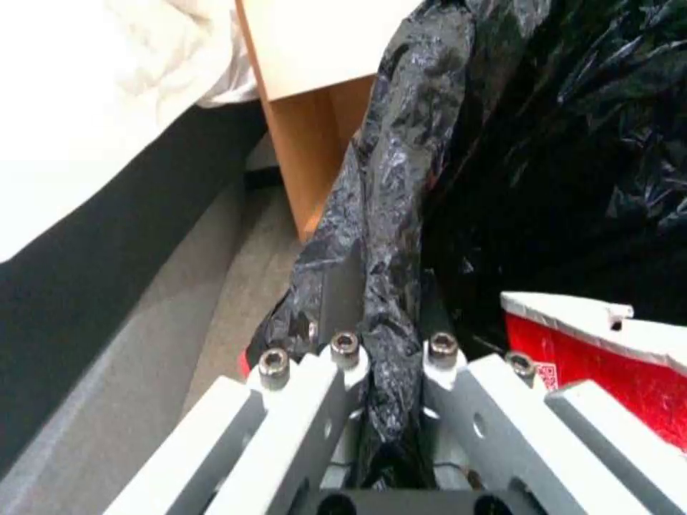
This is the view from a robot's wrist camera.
Input: At what distance from the camera does pixel <517, 22> appear?
Output: 12.8 centimeters
Input: Could you estimate how far pixel <599, 132> is from the camera?
Output: 17.5 centimeters
Input: Distance, pixel <312, 86> to pixel <137, 168>?
Output: 26.7 centimeters
Input: At what distance from the camera does pixel <312, 86> appear?
Output: 54.8 centimeters
Input: camera to pixel <174, 132> distance pls
Output: 48.1 centimeters
